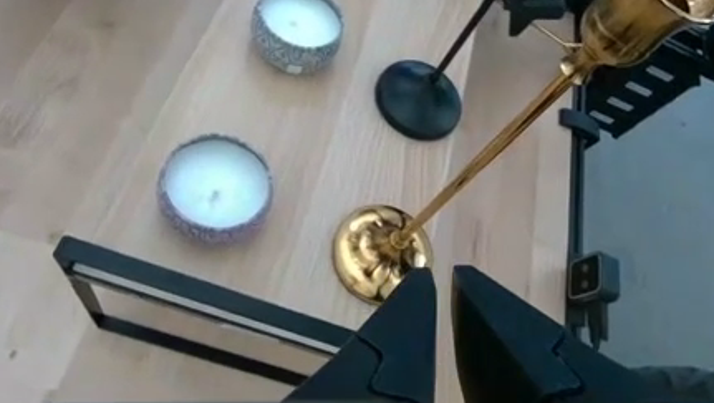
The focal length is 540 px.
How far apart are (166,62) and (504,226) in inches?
15.03

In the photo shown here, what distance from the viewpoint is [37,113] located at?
0.47 metres

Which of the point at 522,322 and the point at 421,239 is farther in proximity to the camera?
the point at 421,239

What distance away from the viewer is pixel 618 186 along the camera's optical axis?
1.85m

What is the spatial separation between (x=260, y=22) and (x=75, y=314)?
260 millimetres

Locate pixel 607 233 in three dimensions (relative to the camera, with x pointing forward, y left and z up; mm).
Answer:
(1749, -840, -105)

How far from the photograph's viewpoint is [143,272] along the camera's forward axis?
0.881 feet

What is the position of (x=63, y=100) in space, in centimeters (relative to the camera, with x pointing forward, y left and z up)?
(48.1, 25.6, 8.9)

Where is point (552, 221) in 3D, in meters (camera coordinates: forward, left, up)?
(0.594, -0.221, -0.022)

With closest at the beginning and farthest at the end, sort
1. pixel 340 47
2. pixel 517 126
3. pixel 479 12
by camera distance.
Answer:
pixel 517 126, pixel 479 12, pixel 340 47

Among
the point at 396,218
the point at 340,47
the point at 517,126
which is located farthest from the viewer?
the point at 340,47

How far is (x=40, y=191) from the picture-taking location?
44.5 cm

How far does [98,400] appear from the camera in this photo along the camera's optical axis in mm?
400

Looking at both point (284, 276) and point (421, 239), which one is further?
point (421, 239)

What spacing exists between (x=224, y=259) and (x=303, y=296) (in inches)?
2.00

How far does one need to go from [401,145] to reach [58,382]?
0.30 metres

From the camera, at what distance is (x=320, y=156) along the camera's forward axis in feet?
1.19

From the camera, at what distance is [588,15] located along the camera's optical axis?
0.16 meters

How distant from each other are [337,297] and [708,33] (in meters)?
0.80

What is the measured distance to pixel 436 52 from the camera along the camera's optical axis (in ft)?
1.43

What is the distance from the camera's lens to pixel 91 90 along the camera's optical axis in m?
0.49

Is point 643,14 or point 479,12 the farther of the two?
point 479,12

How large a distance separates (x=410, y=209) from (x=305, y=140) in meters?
0.09
